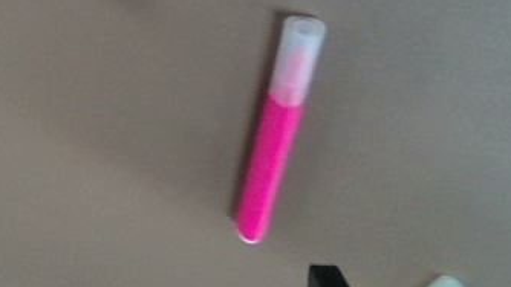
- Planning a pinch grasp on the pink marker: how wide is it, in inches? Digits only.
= 0.6
